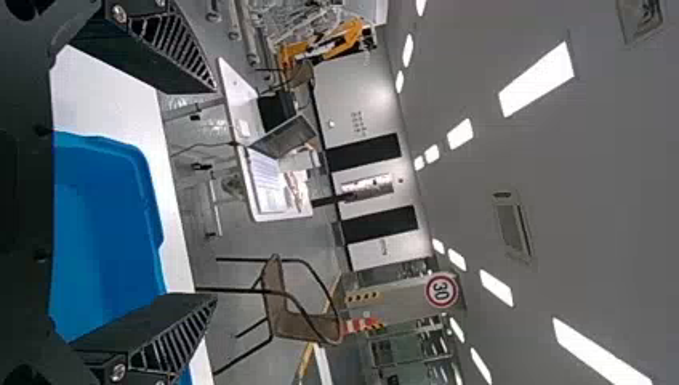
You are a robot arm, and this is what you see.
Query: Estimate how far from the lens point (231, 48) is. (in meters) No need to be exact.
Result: 3.65 meters
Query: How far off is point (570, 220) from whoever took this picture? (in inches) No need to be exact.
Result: 116 inches
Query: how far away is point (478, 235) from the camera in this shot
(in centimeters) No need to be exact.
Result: 560 centimeters
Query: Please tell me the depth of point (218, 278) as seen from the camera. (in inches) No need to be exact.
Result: 91 inches
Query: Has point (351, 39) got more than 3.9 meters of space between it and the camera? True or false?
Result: true
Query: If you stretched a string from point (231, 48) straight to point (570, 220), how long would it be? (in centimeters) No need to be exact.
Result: 365 centimeters
